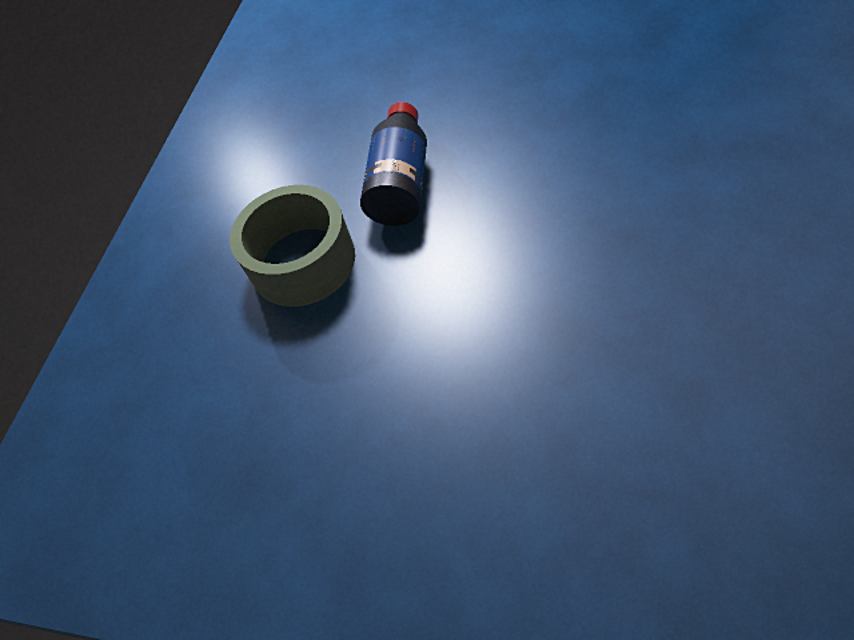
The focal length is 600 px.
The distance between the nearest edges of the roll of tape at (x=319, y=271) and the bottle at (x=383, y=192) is 19 mm.
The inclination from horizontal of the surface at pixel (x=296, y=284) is 90 degrees.
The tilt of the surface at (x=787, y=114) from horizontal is 0 degrees.
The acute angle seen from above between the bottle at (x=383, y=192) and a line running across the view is 85 degrees.
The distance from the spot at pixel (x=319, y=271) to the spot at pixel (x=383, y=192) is 89 mm.
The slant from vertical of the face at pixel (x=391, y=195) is 0 degrees.
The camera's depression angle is 58 degrees.
